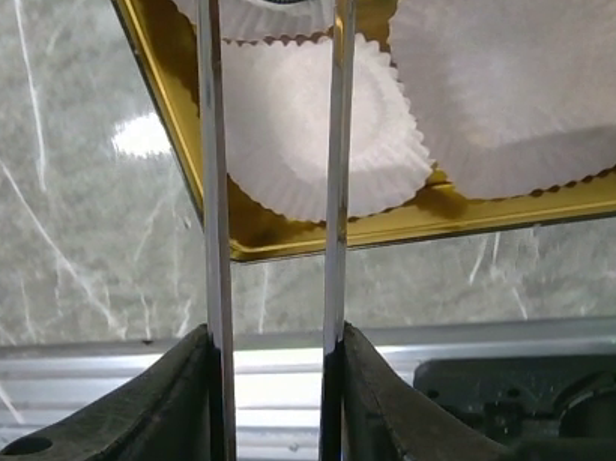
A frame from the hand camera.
Prompt: Is the surface at column 117, row 171 further away from the camera than the surface at column 407, row 401?
Options: No | Yes
Response: Yes

Prompt: In this picture, how far from the camera is the surface at column 254, row 280?
Options: 12 in | 17 in
Response: 12 in

Prompt: please estimate depth for the surface at column 194, row 373
Options: 4 in | 2 in
Response: 4 in

Prompt: From where the camera is, is the surface at column 615, row 377 the more distant one compared to the surface at column 2, row 421?
Options: Yes | No
Response: No

Prompt: For the log: distance between the surface at column 2, row 421 and the surface at column 117, row 171?
Options: 10 in | 22 in | 5 in | 46 in
Response: 10 in

Prompt: Find the distance between the surface at column 194, row 373 and the surface at column 80, row 9.
Options: 8 in | 12 in | 25 in | 17 in
Response: 8 in

